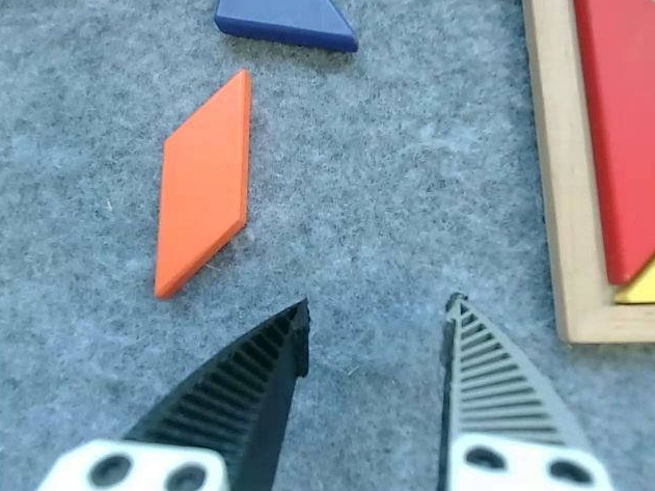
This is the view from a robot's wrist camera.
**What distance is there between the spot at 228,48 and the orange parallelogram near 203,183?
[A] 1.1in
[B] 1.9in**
[B] 1.9in

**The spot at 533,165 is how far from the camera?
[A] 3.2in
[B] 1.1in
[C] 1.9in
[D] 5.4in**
[D] 5.4in

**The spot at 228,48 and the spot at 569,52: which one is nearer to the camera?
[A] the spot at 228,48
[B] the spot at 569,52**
[B] the spot at 569,52

